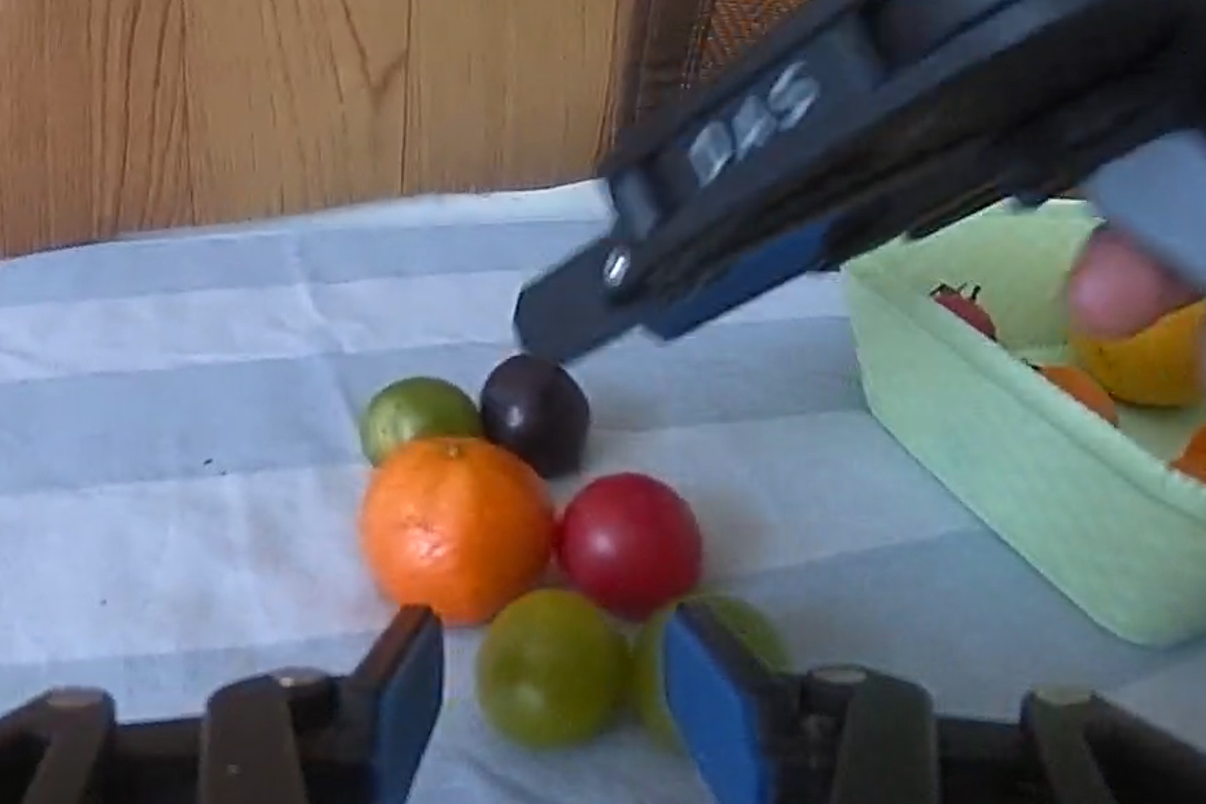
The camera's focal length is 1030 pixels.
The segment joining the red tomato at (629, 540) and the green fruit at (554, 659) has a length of 4 centimetres.
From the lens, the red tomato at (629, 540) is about 20 centimetres away.
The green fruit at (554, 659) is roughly 3 centimetres across.
